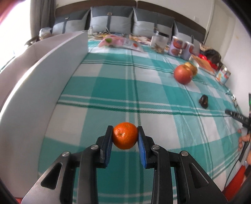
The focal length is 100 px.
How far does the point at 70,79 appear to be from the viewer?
0.230 metres

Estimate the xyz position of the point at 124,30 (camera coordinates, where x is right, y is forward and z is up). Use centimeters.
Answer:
(0.0, 95.6, 91.7)

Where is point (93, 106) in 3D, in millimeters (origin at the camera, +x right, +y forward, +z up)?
(-60, 185, -6)

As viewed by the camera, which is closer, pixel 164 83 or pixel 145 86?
pixel 145 86

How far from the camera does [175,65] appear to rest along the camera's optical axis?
37.2cm

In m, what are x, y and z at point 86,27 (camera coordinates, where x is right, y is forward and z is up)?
(-0.504, 0.933, 1.024)

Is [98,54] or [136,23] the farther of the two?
[136,23]

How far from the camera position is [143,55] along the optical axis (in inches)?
14.96

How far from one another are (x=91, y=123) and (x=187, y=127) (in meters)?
0.198

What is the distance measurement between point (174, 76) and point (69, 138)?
33.6 centimetres

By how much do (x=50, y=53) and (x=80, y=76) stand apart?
11.9 centimetres

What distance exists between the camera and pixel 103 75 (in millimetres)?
252

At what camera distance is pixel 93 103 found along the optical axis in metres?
0.190

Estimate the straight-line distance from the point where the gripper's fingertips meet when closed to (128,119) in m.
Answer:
0.048

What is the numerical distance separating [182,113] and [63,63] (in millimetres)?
306

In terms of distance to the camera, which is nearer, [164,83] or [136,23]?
[164,83]

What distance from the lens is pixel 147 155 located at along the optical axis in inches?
2.71

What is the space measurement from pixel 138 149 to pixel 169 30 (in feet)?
4.794

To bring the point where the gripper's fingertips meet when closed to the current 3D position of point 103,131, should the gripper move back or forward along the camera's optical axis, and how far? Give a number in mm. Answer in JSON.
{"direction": "forward", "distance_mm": 25}

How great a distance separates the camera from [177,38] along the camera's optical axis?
14.67 inches

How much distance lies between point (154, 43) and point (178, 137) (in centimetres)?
46.7

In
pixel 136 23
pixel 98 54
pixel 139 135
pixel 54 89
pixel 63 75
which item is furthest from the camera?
pixel 136 23

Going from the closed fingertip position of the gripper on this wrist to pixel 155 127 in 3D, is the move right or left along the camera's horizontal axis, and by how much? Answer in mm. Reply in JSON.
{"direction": "right", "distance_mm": 58}

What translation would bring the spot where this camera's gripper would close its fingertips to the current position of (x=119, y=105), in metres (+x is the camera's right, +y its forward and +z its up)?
(-0.009, 0.064, 0.030)

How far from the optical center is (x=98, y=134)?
152 millimetres

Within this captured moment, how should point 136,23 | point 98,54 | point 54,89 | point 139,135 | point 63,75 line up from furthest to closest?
point 136,23 > point 98,54 > point 63,75 > point 54,89 > point 139,135

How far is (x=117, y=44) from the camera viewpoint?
1.266 feet
